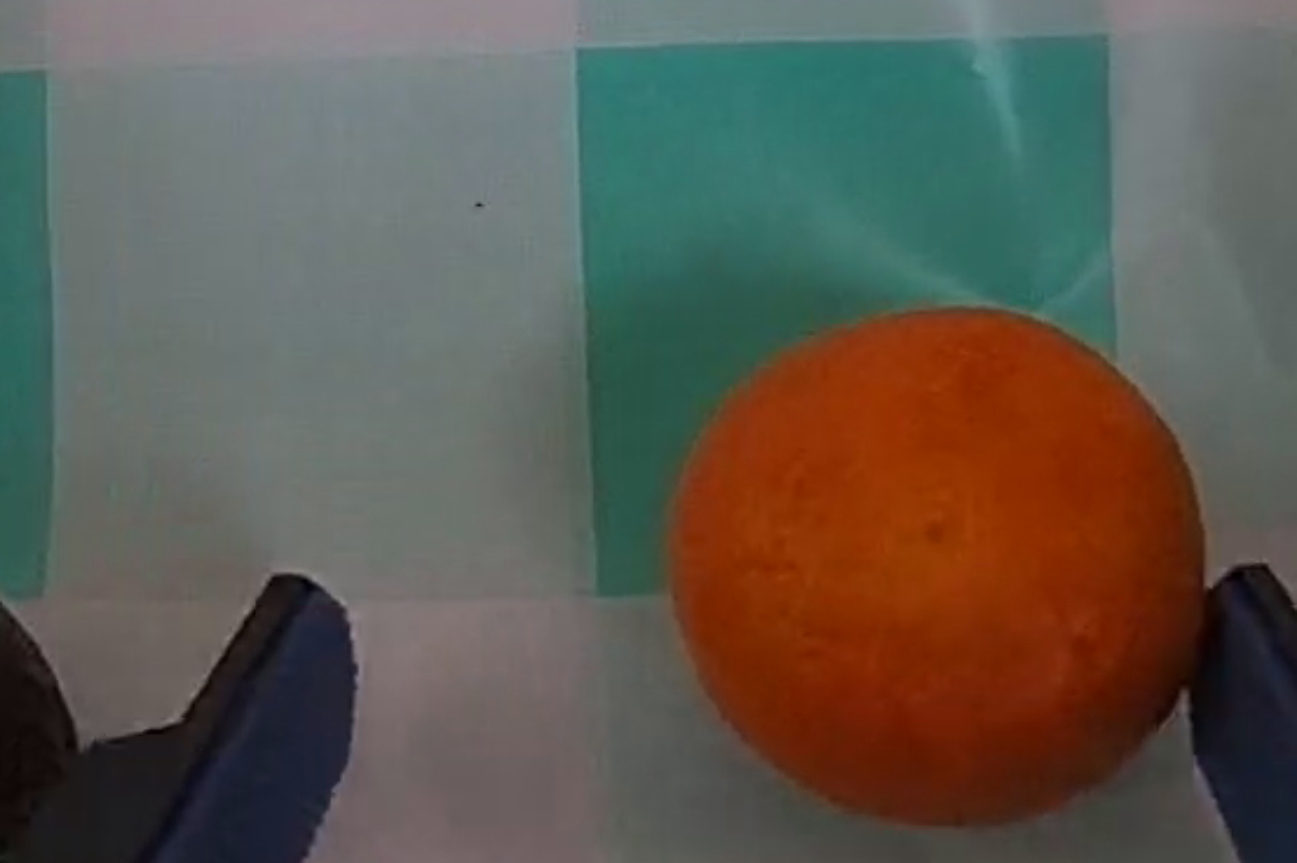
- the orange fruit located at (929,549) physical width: 4.2 cm
